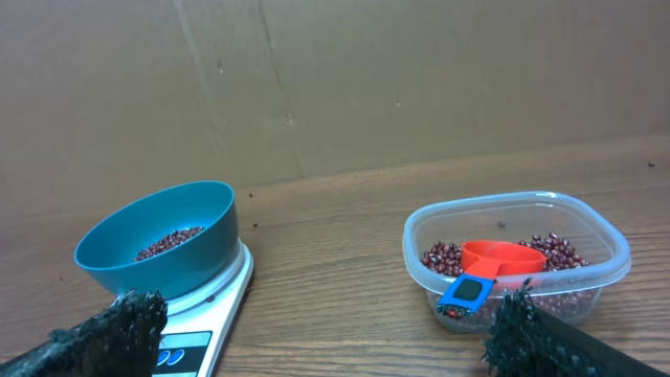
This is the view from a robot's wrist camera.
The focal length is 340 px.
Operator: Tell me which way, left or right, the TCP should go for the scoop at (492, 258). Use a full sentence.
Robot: In this image, the scoop at (492, 258) sits on the gripper's right.
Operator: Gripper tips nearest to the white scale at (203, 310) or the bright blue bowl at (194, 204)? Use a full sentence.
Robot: The hand is nearer to either the white scale at (203, 310) or the bright blue bowl at (194, 204), and that one is the white scale.
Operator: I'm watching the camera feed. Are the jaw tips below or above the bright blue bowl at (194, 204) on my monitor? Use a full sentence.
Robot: In the photo, the jaw tips are below the bright blue bowl at (194, 204).
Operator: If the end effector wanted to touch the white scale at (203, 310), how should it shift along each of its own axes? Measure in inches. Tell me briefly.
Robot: Go 5.2 inches left, 7.3 inches down and 7.3 inches forward.
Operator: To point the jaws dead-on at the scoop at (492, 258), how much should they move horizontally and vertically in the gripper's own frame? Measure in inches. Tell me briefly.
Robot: Shift 5.1 inches right and 3.8 inches down.
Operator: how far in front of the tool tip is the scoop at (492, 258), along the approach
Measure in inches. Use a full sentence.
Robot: Along the tool axis, the scoop at (492, 258) sits beyond the tool tip by 6.2 inches.
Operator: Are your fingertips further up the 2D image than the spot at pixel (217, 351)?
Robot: Yes.
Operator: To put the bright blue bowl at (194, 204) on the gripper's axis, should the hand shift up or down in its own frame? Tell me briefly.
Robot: It's down in the gripper's frame.
